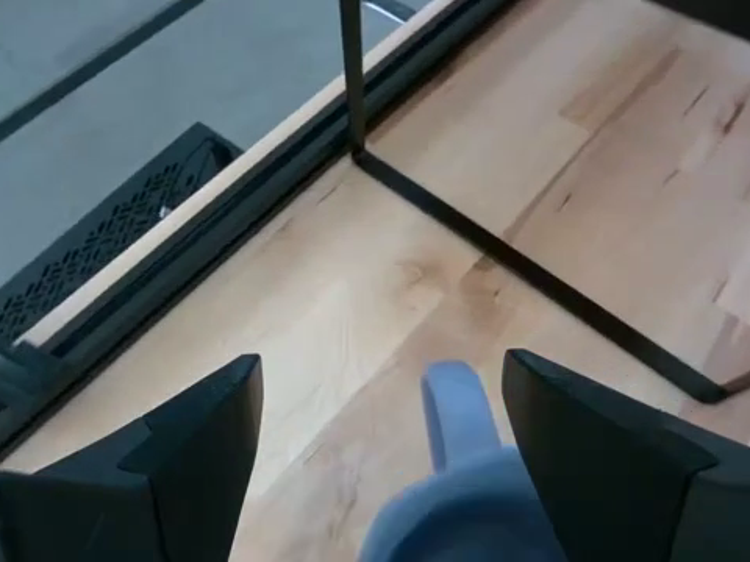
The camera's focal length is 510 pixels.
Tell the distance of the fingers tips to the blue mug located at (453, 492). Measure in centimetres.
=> 3.3 centimetres.
